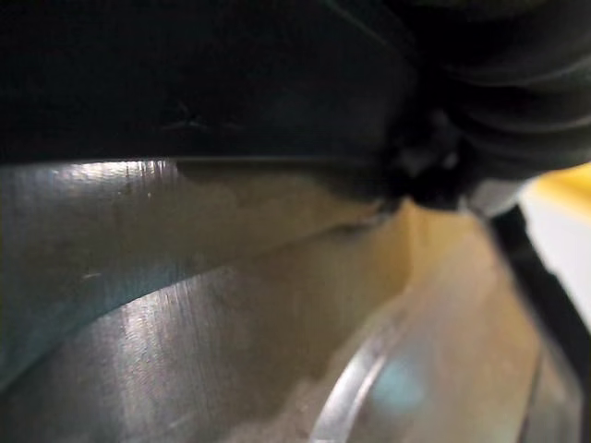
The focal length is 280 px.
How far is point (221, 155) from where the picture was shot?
64 mm

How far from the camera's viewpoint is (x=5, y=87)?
3.4cm

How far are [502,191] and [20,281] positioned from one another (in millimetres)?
115

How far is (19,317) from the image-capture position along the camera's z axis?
0.050 m

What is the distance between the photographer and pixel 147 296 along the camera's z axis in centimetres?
6.4

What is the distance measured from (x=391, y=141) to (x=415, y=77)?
0.020 metres

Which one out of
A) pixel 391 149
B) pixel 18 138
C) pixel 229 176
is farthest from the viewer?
pixel 391 149

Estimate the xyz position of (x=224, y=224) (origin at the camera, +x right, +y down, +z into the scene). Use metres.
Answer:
(-0.020, -0.001, 0.071)

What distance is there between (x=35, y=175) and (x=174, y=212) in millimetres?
24

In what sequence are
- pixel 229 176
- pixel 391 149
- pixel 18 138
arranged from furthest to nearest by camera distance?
1. pixel 391 149
2. pixel 229 176
3. pixel 18 138

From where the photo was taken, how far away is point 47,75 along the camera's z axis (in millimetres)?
43

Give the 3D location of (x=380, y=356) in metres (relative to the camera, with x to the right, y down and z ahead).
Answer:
(0.029, 0.049, 0.107)

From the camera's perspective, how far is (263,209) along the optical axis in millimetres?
76

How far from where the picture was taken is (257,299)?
0.080m

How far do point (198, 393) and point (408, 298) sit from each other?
0.087 meters

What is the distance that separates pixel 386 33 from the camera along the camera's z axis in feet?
0.215

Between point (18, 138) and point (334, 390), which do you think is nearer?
point (18, 138)

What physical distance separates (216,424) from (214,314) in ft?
0.099

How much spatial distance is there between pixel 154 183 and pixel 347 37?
54 millimetres

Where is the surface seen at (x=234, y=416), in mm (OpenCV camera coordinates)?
(-19, 52, 77)

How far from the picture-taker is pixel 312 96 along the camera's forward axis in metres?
0.071

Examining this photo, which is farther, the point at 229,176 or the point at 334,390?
the point at 334,390

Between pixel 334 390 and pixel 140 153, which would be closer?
pixel 140 153
